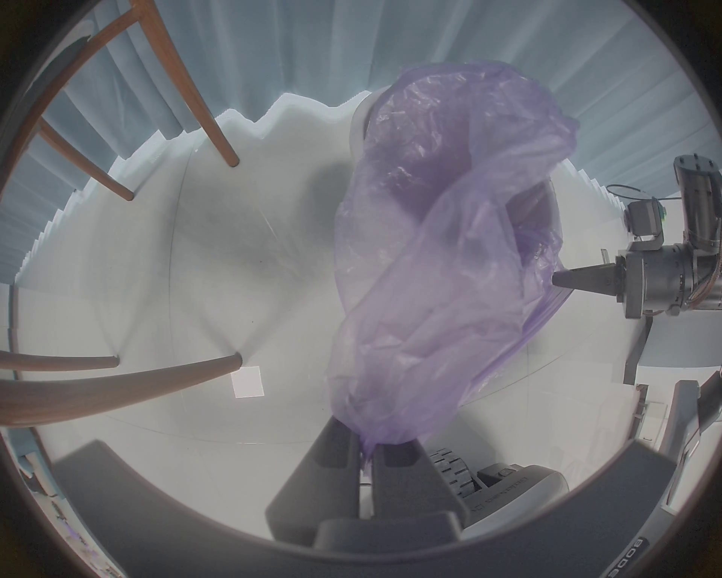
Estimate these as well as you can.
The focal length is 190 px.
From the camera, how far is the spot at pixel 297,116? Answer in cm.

37.7 centimeters

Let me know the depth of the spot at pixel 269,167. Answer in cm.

35.3 centimeters

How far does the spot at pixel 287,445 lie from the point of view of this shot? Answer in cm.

28.9 centimeters

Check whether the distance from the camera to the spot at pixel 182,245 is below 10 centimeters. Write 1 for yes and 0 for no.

0

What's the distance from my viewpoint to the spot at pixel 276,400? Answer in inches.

11.9 inches

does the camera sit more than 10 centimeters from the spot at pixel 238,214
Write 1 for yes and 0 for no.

1

